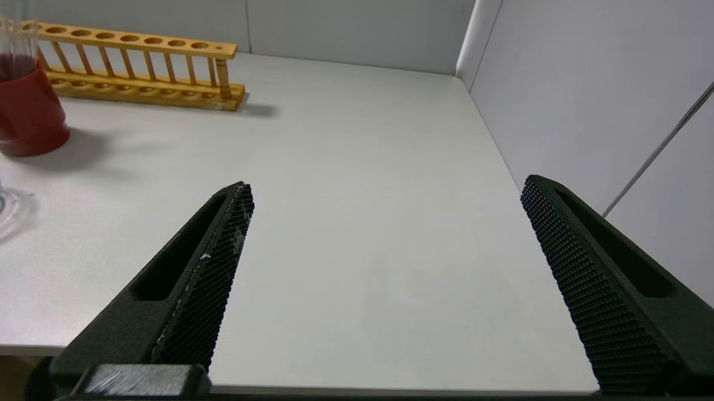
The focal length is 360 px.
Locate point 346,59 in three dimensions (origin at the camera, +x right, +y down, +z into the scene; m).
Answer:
(-0.025, -0.281, 0.700)

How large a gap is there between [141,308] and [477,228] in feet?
1.25

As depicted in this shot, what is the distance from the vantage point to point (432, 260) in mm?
368

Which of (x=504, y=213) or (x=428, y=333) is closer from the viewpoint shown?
(x=428, y=333)

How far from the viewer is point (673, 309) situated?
73 millimetres

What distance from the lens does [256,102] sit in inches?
22.03

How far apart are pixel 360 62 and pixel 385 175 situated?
13.38 inches

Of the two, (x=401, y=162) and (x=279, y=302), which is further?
(x=401, y=162)

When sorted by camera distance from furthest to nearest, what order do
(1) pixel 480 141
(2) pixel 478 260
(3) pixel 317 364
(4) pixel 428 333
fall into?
1. (1) pixel 480 141
2. (2) pixel 478 260
3. (4) pixel 428 333
4. (3) pixel 317 364

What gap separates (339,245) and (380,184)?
116 mm

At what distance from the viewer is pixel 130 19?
2.114 ft

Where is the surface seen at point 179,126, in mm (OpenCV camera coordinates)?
(-243, -106, 489)

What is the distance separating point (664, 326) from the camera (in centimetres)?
6.9

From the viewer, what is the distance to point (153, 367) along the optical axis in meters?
0.06

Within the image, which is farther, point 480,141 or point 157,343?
point 480,141

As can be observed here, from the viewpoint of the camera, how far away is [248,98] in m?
0.56

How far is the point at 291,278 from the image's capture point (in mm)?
333

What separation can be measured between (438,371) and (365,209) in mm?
190

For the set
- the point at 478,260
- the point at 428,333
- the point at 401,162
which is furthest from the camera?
the point at 401,162

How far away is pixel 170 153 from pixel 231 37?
33.2 cm

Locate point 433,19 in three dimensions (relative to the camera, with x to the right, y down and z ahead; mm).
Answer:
(133, -335, 652)

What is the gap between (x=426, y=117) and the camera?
1.935ft

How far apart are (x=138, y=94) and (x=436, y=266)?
0.47 m
